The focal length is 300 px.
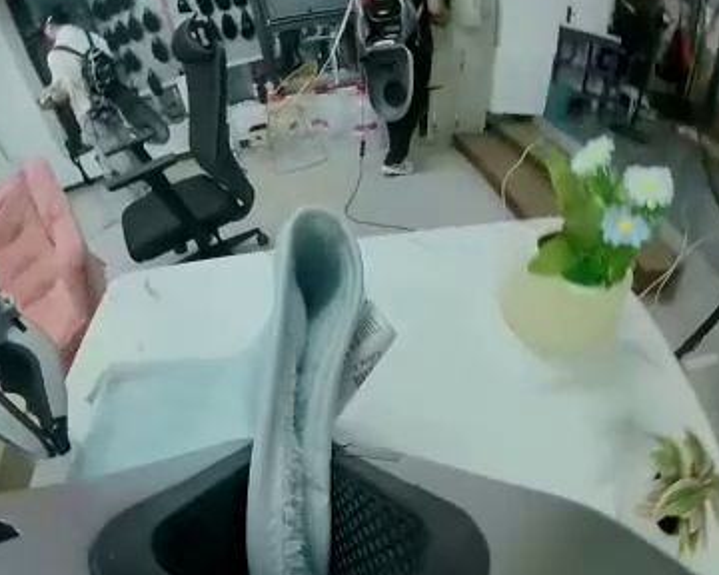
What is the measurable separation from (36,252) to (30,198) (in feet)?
0.745

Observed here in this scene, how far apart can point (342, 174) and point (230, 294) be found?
6.462ft

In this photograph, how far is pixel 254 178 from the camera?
2.184 m

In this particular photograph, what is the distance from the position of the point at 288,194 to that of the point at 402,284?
1.837m

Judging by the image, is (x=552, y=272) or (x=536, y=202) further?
(x=536, y=202)

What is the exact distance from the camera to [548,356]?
0.912ft

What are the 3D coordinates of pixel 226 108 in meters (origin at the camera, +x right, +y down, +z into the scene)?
(-0.426, -0.616, 0.869)

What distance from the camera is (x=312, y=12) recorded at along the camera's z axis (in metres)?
2.114

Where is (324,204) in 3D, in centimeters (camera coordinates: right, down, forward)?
(-21.0, -52.4, 186.0)

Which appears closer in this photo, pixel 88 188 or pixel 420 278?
pixel 420 278

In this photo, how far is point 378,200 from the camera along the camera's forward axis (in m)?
1.870

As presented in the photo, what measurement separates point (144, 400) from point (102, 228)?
100.44 inches

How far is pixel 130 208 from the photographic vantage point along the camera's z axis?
1.103m

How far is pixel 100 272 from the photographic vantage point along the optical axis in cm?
94.8

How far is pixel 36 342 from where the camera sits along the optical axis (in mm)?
151

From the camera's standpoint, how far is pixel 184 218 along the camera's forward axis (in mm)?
907

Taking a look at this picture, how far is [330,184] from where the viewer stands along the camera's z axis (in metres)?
2.029

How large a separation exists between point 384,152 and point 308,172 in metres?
0.643

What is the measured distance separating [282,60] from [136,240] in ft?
8.008

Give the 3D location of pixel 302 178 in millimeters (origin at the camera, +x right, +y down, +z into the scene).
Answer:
(-399, -803, 2115)

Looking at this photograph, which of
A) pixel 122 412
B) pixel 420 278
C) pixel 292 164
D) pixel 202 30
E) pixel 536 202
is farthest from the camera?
pixel 292 164

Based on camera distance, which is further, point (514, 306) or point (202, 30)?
point (202, 30)

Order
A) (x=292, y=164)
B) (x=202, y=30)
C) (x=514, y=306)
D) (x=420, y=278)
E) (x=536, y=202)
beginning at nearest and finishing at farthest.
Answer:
(x=514, y=306), (x=420, y=278), (x=202, y=30), (x=536, y=202), (x=292, y=164)
